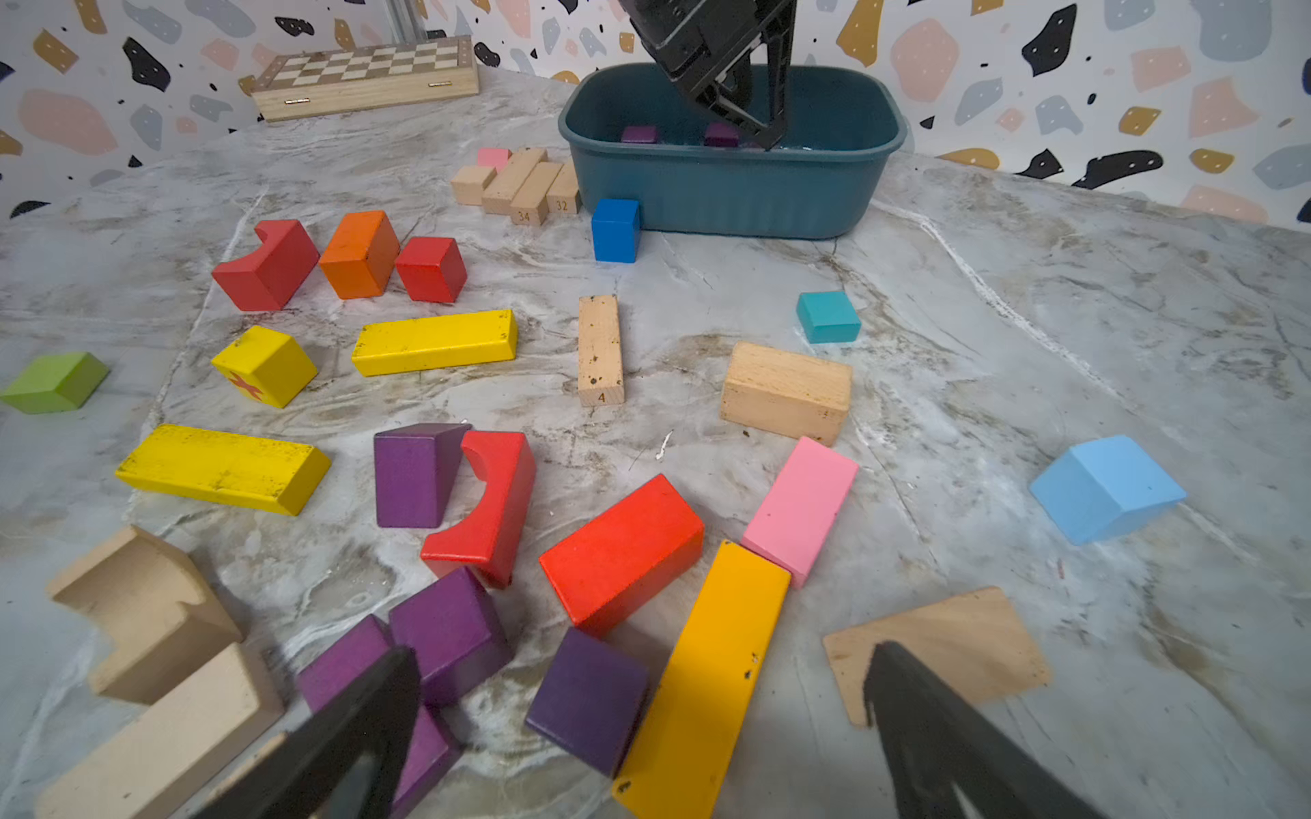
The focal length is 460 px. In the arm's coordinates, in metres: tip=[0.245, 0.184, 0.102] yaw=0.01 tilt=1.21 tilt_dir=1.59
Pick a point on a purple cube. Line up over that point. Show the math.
Purple cube: pixel (584, 709)
Going straight down, the gripper lands at: (657, 738)
Gap right in the picture ≈ -0.023 m
Gap up in the picture ≈ 0.005 m
Picture right, in the arm's axes = (cos(yaw), sin(yaw)) = (cos(0.01), sin(0.01)) = (1.000, 0.010)
Picture up, in the arm's axes = (-sin(yaw), cos(yaw)) = (-0.010, 1.000)
Move = gap right * picture right + gap up * picture up = -0.023 * (1.000, 0.010) + 0.005 * (-0.010, 1.000) = (-0.023, 0.005) m
Target = tip + move = (0.245, 0.184) + (-0.023, 0.005) = (0.222, 0.189) m
Length of the move = sqrt((-0.023)^2 + 0.005^2) = 0.024 m
Already lined up (within 0.02 m)? 0.024 >= 0.02, so no
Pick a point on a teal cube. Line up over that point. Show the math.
Teal cube: pixel (830, 322)
Going straight down, the gripper lands at: (657, 738)
Gap right in the picture ≈ 0.104 m
Gap up in the picture ≈ 0.191 m
Picture right, in the arm's axes = (cos(yaw), sin(yaw)) = (cos(0.01), sin(0.01)) = (1.000, 0.010)
Picture up, in the arm's axes = (-sin(yaw), cos(yaw)) = (-0.010, 1.000)
Move = gap right * picture right + gap up * picture up = 0.104 * (1.000, 0.010) + 0.191 * (-0.010, 1.000) = (0.102, 0.192) m
Target = tip + move = (0.245, 0.184) + (0.102, 0.192) = (0.347, 0.376) m
Length of the move = sqrt(0.102^2 + 0.192^2) = 0.217 m
Already lined up (within 0.02 m)? 0.217 >= 0.02, so no
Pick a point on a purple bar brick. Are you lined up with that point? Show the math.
Purple bar brick: pixel (348, 658)
Going straight down, the gripper lands at: (657, 738)
Gap right in the picture ≈ -0.113 m
Gap up in the picture ≈ 0.023 m
Picture right, in the arm's axes = (cos(yaw), sin(yaw)) = (cos(0.01), sin(0.01)) = (1.000, 0.010)
Picture up, in the arm's axes = (-sin(yaw), cos(yaw)) = (-0.010, 1.000)
Move = gap right * picture right + gap up * picture up = -0.113 * (1.000, 0.010) + 0.023 * (-0.010, 1.000) = (-0.113, 0.022) m
Target = tip + move = (0.245, 0.184) + (-0.113, 0.022) = (0.132, 0.206) m
Length of the move = sqrt((-0.113)^2 + 0.022^2) = 0.115 m
Lined up (within 0.02 m)? 0.115 >= 0.02, so no
